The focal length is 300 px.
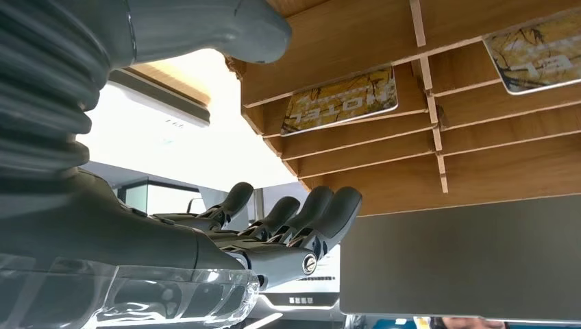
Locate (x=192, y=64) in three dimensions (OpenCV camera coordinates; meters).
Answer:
(-0.090, -0.096, 0.273)

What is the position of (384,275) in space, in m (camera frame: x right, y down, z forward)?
(0.101, 0.114, 0.313)

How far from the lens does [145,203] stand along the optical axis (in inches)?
144.58

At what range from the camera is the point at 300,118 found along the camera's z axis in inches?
5.70

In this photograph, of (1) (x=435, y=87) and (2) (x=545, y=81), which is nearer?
(2) (x=545, y=81)

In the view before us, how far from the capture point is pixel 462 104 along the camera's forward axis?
17.1 centimetres

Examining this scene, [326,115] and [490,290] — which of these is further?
[490,290]

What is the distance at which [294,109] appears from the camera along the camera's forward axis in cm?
15.4

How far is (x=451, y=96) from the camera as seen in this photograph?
175 millimetres

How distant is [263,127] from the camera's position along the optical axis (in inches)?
7.81

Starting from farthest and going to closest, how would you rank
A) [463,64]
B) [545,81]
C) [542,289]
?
[542,289]
[463,64]
[545,81]

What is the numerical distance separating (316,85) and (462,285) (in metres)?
0.252

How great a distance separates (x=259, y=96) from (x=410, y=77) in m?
0.091

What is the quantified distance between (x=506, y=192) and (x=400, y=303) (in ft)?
0.501

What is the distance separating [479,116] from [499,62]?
0.149ft

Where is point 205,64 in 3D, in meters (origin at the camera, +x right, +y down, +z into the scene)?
(-0.078, -0.097, 0.276)

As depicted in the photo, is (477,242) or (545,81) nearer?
(545,81)

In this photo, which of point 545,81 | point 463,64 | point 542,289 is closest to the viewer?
point 545,81

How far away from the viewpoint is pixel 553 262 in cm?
26.7

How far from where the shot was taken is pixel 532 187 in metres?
0.203

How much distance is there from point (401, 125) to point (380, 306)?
0.206 m

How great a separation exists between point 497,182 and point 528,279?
12.6cm

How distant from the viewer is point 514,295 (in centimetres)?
26.5
